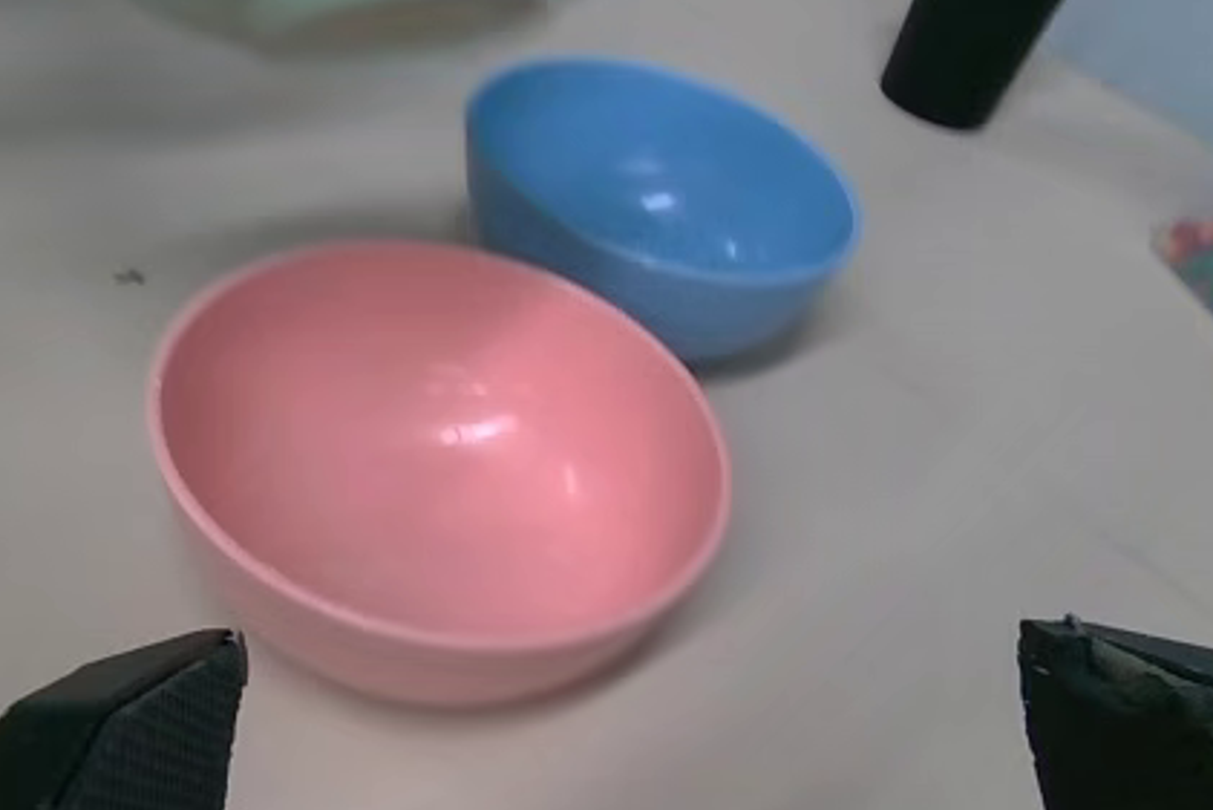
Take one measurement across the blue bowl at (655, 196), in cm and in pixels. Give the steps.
Actual size: about 13.0 cm
Edge pixels: (477, 93), (821, 292)
Size in pixels = sqrt((821 - 477)^2 + (292 - 93)^2) = 397 px
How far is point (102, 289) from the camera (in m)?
0.343
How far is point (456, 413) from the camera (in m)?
0.323
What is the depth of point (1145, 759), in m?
0.078
